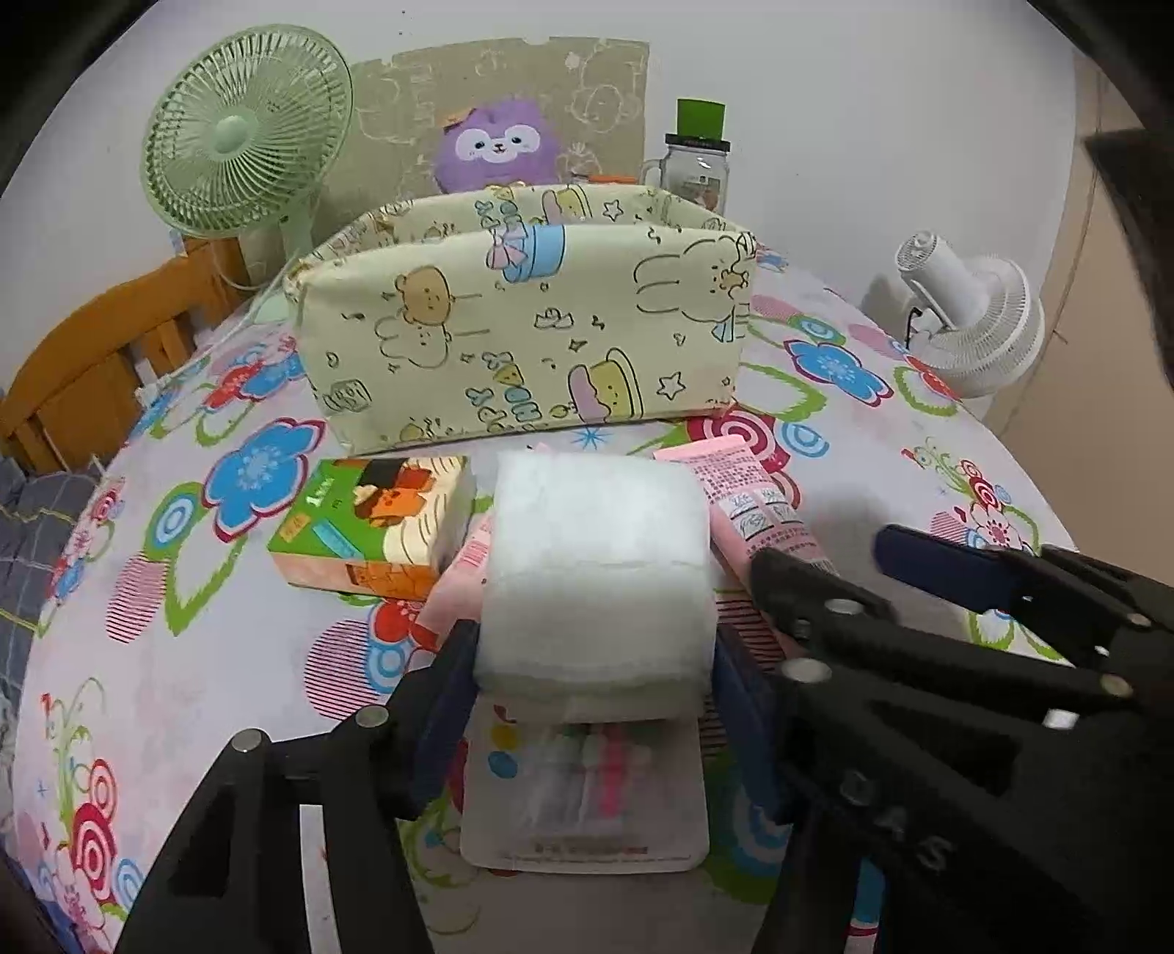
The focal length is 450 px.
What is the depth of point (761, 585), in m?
0.119
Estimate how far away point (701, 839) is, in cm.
10.0
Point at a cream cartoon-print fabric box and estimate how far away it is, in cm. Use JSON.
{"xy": [495, 310], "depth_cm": 15.7}
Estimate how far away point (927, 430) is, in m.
0.234
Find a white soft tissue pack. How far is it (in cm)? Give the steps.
Position in the image: (601, 614)
Endpoints: (487, 579), (714, 602)
Size in the image = sqrt((714 - 487)^2 + (602 - 579)^2) = 228 px
Physical size: about 6.1 cm
Depth = focal length * physical size / size in the image = 450 * 6.1 / 228 = 12.0 cm
